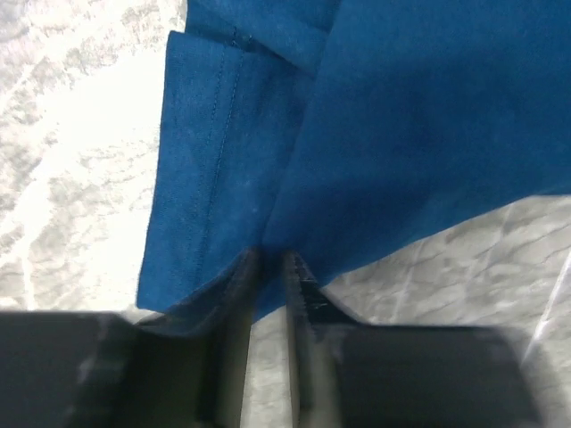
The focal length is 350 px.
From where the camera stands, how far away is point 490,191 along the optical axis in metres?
0.14

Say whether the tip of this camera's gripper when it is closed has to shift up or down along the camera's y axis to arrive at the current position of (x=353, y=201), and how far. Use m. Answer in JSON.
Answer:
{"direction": "up", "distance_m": 0.024}

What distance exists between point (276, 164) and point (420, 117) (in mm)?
59

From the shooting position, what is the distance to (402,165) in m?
0.14

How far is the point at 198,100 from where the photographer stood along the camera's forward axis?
0.440 feet

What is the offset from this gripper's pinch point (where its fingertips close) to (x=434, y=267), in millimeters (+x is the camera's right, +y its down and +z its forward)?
(79, 7, 20)

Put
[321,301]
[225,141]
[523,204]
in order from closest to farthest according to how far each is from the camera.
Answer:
[321,301]
[225,141]
[523,204]

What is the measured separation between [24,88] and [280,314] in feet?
0.49

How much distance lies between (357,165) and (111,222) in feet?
0.37

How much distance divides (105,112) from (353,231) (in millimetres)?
116

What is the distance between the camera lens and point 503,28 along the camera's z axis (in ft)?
0.40

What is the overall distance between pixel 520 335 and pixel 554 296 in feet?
0.09

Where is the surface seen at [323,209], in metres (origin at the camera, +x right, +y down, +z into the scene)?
(0.016, -0.003, 0.143)

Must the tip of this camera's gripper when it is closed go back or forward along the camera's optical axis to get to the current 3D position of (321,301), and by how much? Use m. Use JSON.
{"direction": "back", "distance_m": 0.059}

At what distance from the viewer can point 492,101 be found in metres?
0.13

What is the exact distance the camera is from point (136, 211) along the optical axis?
15.8 centimetres

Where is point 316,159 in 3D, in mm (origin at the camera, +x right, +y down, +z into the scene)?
(13, -22, 137)

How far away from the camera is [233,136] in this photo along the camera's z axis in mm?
141

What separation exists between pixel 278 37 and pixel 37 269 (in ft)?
0.50

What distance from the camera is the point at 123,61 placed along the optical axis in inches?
5.53

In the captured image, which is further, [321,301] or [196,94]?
[196,94]

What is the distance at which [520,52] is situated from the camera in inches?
4.86

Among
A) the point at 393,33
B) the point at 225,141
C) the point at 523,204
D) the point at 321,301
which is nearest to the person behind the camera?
the point at 321,301

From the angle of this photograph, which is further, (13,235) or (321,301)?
(13,235)

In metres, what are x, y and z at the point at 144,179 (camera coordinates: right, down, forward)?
(-0.062, -0.016, 0.154)

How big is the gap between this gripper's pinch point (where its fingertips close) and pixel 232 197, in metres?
0.03

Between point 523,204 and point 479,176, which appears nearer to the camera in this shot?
point 479,176
